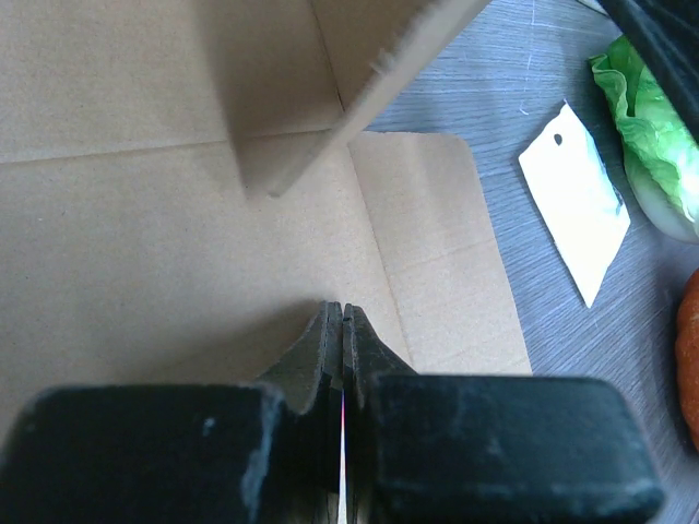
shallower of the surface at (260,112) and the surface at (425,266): The surface at (260,112).
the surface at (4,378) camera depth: 100 millimeters.
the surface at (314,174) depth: 156 millimeters.
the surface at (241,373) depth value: 132 millimeters.
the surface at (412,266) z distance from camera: 178 millimeters.
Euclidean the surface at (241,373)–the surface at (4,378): 58 millimeters.
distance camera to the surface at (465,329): 191 millimeters.
